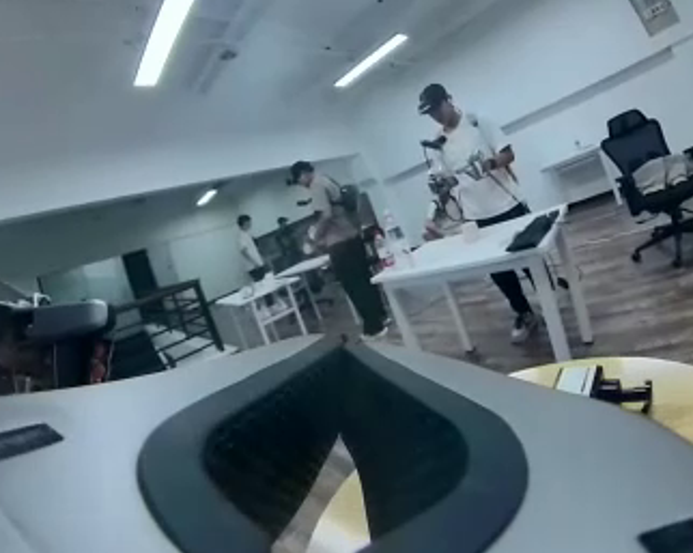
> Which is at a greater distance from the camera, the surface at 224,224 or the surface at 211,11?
The surface at 224,224
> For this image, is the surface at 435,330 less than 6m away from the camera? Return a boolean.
True
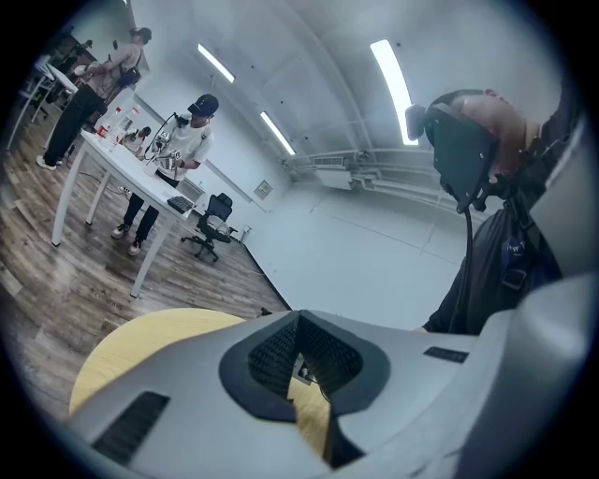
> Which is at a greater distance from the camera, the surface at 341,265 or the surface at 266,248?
The surface at 266,248
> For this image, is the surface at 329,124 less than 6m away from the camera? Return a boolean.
True
